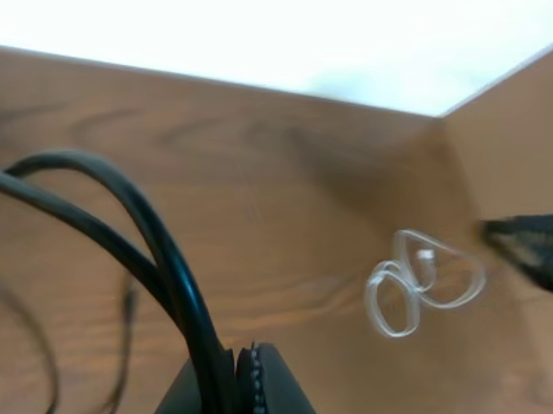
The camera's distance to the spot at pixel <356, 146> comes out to 78.6 centimeters.
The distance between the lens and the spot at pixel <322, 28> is 59.9 centimeters.
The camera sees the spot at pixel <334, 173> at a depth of 72.1 centimeters.
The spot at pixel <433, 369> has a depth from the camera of 68.4 centimeters.
